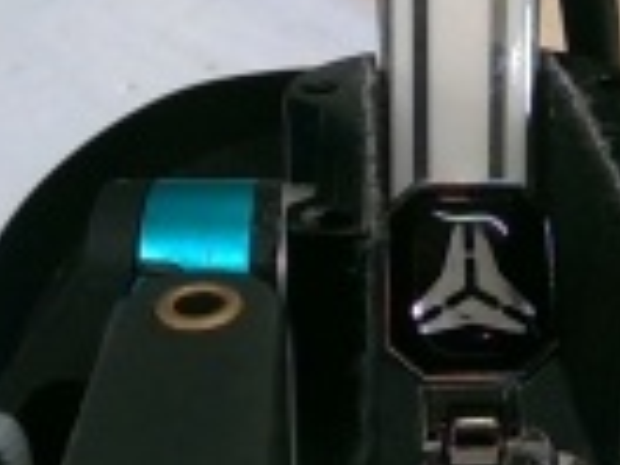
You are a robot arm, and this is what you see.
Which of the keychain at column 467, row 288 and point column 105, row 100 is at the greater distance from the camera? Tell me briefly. The more distant is point column 105, row 100.
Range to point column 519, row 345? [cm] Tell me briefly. Approximately 9 centimetres.
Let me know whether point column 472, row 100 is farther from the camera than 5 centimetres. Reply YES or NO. YES
